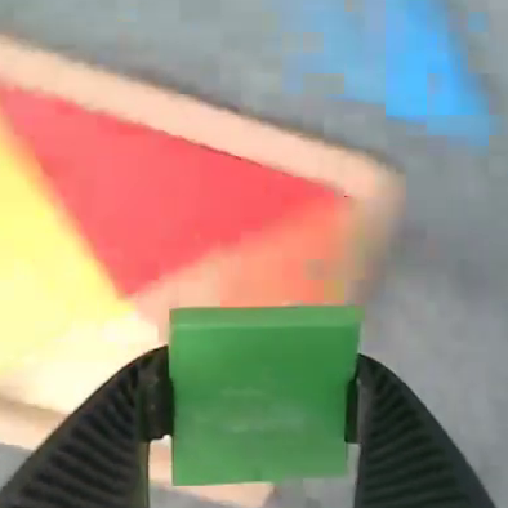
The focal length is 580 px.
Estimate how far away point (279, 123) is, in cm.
16.7
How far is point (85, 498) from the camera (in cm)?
8.7
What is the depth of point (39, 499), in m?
0.086
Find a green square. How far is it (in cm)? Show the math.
Position in the image: (259, 357)
Endpoints: (264, 306), (268, 480)
Size in pixels = √((268 − 264)² + (480 − 306)²) = 174 px
Physical size ≈ 3.9 cm
Distance from the camera = focal length × physical size ÷ size in pixels = 580 × 3.9 ÷ 174 = 13.0 cm
